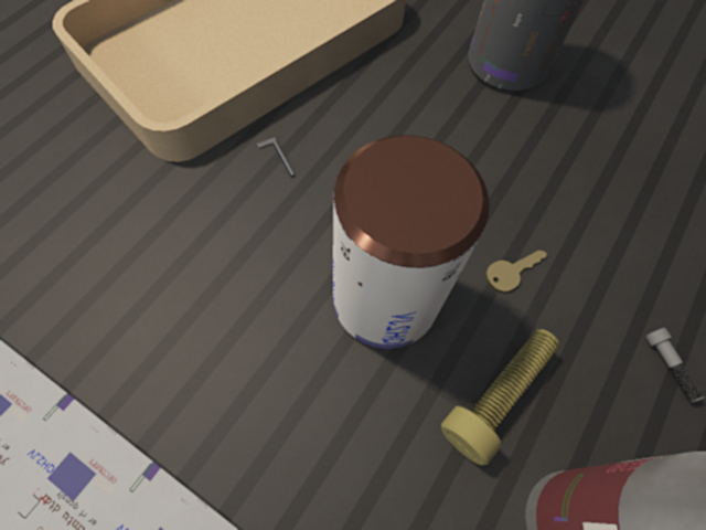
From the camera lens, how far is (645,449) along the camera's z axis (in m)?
0.284

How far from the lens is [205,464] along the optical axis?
272 millimetres

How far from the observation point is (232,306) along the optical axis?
0.312 meters

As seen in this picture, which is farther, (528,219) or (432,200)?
(528,219)

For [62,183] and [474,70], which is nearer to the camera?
[62,183]

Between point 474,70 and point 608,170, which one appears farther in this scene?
point 474,70

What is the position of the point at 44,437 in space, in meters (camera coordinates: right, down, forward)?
(-0.549, 0.307, 0.889)

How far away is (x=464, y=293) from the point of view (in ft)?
1.055

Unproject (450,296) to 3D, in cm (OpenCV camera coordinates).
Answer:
(6.3, 2.0, 32.0)

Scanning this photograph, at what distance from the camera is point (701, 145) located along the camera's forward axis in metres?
0.383

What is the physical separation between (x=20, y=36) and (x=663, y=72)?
1.733 ft

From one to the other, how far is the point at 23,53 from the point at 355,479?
40.8 centimetres

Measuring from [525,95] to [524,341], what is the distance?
205mm

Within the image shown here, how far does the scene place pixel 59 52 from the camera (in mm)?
399

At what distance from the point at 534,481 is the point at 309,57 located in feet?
1.040

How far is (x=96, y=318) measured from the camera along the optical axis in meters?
0.305

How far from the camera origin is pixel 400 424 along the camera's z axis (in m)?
0.285
